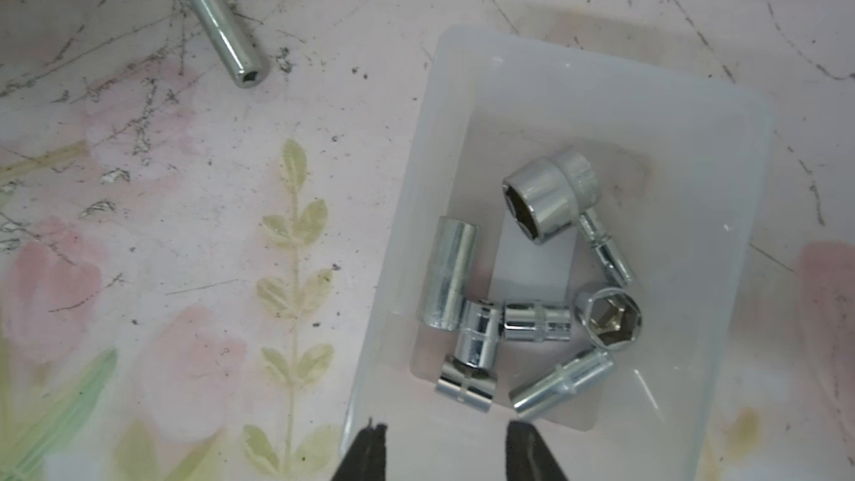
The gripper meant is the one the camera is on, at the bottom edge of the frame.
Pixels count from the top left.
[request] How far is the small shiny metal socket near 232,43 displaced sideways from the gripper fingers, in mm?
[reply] Left by 107 mm.
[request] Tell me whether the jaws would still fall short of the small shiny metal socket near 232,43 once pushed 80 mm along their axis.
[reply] Yes.
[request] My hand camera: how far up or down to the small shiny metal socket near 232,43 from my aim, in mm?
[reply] Up by 58 mm.
